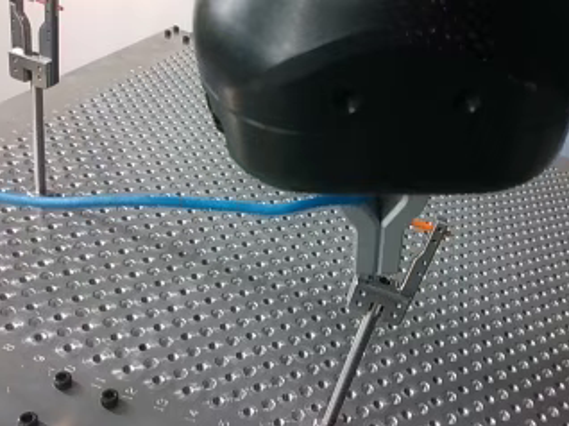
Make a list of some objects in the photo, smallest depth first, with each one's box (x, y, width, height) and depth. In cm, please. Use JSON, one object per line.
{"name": "black bolt", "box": [100, 388, 20, 22], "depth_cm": 32.5}
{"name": "black bolt", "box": [54, 371, 19, 19], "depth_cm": 32.7}

